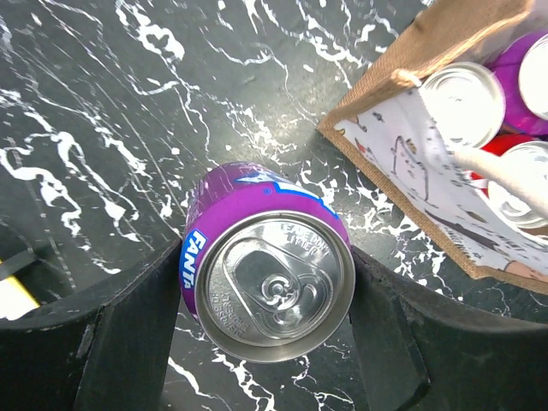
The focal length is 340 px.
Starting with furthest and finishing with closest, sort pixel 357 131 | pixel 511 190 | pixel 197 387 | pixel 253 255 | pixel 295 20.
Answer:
pixel 197 387 > pixel 295 20 > pixel 357 131 > pixel 511 190 > pixel 253 255

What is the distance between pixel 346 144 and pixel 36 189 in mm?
290

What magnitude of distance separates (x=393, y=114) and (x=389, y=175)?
93 millimetres

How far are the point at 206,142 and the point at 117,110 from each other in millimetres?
86

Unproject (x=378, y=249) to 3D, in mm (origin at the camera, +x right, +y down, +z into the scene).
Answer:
(107, 41, 325)

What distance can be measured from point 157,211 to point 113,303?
0.244m

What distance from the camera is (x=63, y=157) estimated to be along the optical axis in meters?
0.306

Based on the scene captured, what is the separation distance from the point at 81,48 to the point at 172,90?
8.8 centimetres

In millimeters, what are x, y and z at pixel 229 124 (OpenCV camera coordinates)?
(-36, -76, 308)

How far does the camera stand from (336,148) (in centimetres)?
31.4

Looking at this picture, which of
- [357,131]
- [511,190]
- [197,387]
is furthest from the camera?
[197,387]

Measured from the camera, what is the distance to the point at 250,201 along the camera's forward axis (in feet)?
0.379

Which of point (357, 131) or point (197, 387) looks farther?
point (197, 387)

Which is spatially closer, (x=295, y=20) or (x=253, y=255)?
(x=253, y=255)

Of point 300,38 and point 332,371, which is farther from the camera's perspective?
point 332,371

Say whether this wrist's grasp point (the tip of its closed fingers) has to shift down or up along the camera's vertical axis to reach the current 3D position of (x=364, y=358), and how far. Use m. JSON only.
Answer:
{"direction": "down", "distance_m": 0.034}

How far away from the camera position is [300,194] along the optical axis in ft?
0.400

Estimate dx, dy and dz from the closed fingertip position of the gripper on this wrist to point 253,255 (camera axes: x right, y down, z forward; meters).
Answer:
(-0.003, -0.003, -0.037)

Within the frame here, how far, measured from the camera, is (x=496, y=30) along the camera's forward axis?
157mm

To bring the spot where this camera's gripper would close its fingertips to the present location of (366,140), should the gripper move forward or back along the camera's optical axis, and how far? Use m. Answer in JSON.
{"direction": "forward", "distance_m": 0.121}

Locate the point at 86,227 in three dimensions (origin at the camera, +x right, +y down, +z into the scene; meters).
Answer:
(-0.171, 0.018, 0.314)

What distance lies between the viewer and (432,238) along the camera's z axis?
1.059ft

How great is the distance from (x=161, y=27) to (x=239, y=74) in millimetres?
80

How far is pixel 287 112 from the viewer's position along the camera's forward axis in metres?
0.309

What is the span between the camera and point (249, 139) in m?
0.310

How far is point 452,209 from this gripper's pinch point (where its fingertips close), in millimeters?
136

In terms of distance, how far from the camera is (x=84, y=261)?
318 millimetres
